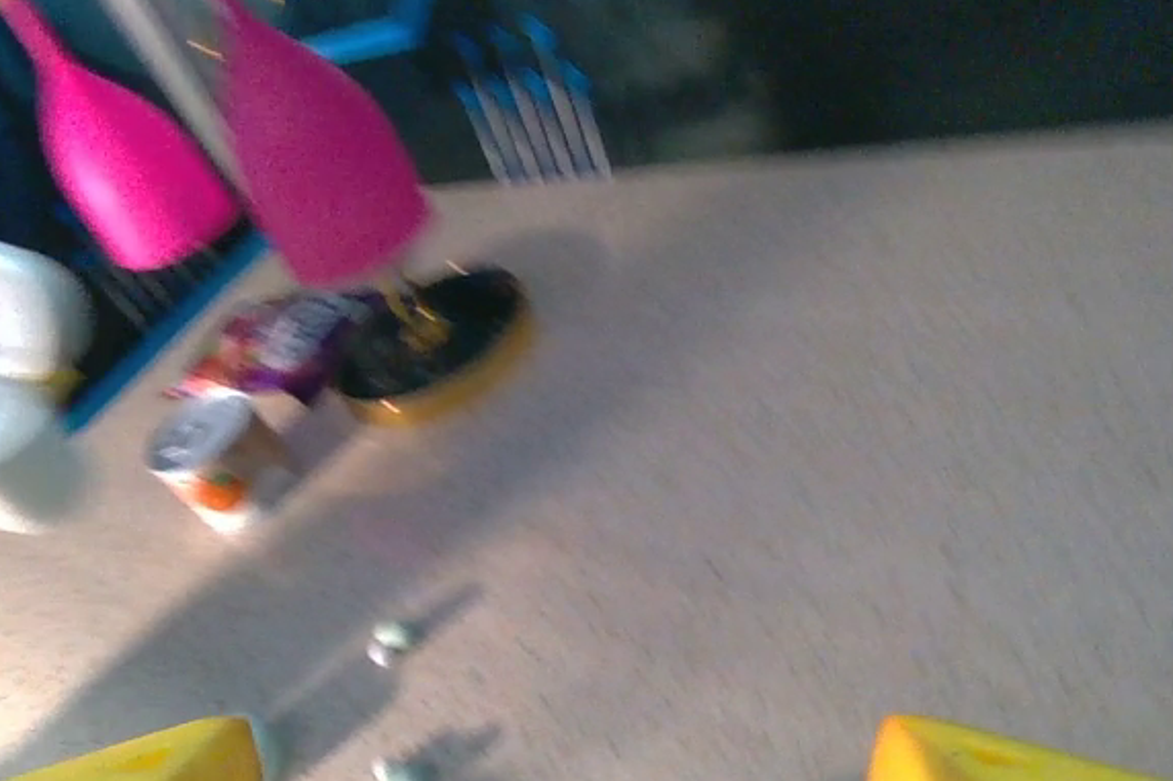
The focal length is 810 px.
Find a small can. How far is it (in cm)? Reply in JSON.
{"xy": [222, 458], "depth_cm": 49.9}
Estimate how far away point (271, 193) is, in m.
0.38
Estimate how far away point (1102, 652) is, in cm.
29.1
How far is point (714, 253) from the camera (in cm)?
55.0
